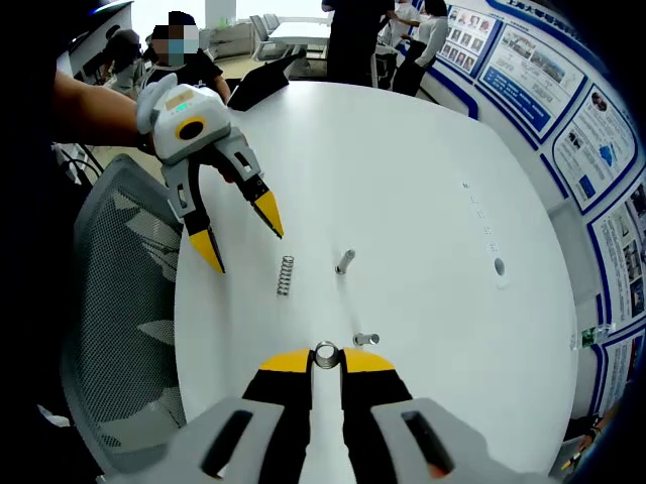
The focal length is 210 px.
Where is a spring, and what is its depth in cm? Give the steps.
Pixel: (288, 261)
Edge pixels: (282, 294), (288, 256)
Apparent span = √((288 - 282)² + (294 - 256)²) = 38 px
True span ≈ 5.1 cm
Depth = focal length · true span / apparent span = 210 · 5.1 / 38 = 28.2 cm
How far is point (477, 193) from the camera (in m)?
0.423
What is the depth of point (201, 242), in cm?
17.9
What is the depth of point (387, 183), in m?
0.377
